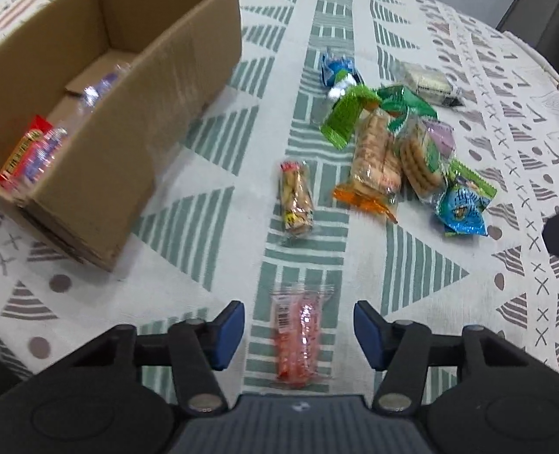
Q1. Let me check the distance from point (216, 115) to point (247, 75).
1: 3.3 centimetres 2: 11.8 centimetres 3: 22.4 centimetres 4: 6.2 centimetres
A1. 4

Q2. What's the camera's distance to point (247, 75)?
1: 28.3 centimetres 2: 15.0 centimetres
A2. 1

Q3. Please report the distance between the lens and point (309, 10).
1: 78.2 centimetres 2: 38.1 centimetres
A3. 2

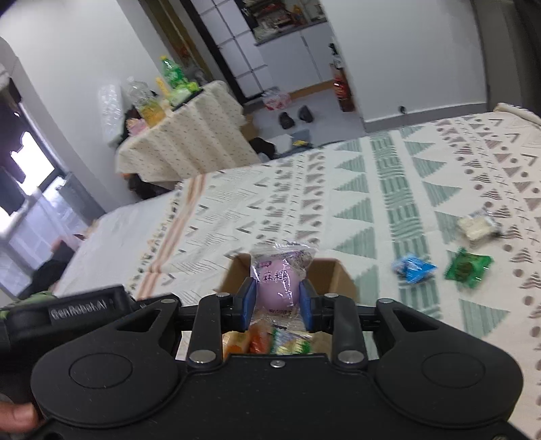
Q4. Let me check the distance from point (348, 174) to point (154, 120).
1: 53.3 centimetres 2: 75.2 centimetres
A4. 2

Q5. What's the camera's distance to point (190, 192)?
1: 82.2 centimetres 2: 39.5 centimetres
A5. 1

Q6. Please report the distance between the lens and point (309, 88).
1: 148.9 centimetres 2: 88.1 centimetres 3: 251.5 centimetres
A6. 3

